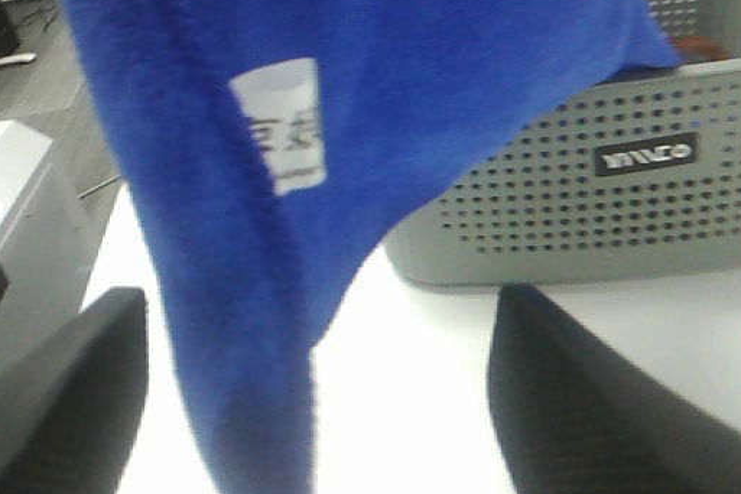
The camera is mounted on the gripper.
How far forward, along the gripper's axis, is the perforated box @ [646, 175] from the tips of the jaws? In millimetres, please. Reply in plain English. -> The remaining forward travel before the fingers are even with the perforated box @ [646, 175] is 288 mm.
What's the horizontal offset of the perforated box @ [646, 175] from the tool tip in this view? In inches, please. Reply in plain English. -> The left/right displacement of the perforated box @ [646, 175] relative to the tool tip is 7.8 in to the right.
